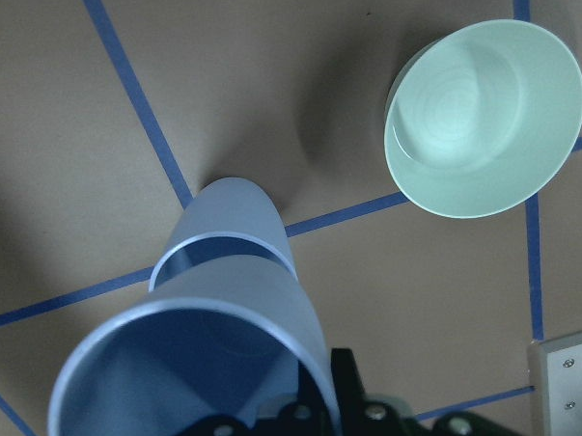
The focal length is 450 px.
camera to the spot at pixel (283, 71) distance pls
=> 0.280 m
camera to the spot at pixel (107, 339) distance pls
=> 0.147 m
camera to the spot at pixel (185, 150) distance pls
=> 0.301 m
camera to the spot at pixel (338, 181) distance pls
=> 0.317 m
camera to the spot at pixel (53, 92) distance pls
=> 0.278 m
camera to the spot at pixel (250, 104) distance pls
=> 0.289 m
